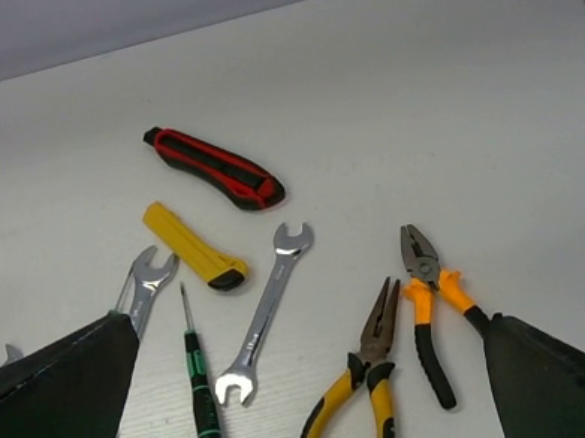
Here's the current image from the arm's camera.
<question>How wide is the red utility knife at 253,189 where the fingers would close on it, in mm?</question>
<answer>32</answer>
<question>Please tell me the depth of the yellow utility knife at 223,271 as seen from the camera. Measure in mm.</question>
<answer>465</answer>
<question>I want to know how far the red utility knife at 253,189 is from the largest wrench at 289,247. Measure in mm.</question>
<answer>61</answer>
<question>Of the red utility knife at 253,189 and the green-and-black screwdriver, which has the smaller depth?</question>
<answer>green-and-black screwdriver</answer>
<question>What's the distance to the largest wrench from the camera position, in mm?</question>
<answer>477</answer>
